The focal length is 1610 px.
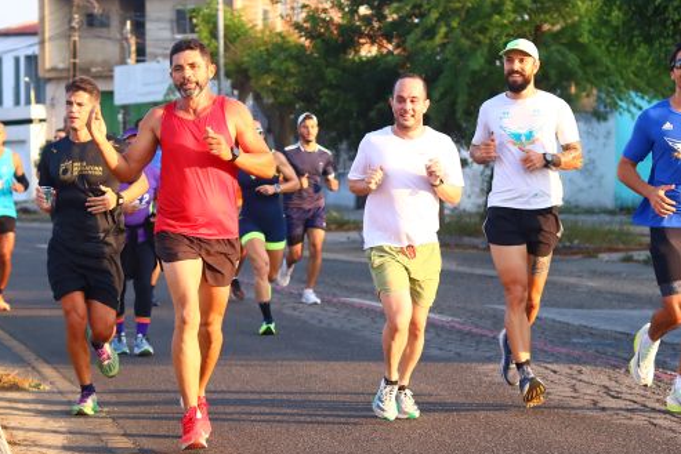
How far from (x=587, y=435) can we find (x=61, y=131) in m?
8.53

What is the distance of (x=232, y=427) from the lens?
8.72 m

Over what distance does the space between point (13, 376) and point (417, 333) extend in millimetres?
3025

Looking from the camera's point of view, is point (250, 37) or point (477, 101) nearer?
point (477, 101)

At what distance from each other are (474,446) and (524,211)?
5.88 ft

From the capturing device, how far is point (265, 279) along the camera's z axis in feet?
44.5

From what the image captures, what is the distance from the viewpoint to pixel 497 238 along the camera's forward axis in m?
9.29

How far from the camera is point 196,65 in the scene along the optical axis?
313 inches

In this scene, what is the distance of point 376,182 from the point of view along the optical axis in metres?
8.78

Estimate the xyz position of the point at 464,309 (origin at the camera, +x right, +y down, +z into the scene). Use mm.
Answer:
(1179, 786, 15264)

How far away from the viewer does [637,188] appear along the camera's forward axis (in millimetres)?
8930

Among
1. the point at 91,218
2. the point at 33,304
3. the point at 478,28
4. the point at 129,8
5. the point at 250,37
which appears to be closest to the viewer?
the point at 91,218

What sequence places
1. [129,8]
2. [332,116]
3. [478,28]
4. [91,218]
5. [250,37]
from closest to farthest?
1. [91,218]
2. [478,28]
3. [332,116]
4. [250,37]
5. [129,8]

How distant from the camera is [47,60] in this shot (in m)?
69.1

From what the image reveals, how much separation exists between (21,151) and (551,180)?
208 feet

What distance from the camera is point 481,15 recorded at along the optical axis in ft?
84.7

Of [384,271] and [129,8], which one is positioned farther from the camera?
[129,8]

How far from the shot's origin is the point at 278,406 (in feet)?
30.8

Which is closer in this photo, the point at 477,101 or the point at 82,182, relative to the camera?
the point at 82,182

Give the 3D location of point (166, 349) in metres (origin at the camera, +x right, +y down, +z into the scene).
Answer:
(-1.32, 0.93, 12.27)

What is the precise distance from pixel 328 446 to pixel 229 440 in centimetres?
55

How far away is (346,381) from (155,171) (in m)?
3.01

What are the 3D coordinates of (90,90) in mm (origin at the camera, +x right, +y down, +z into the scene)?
(-1418, -775, 9196)
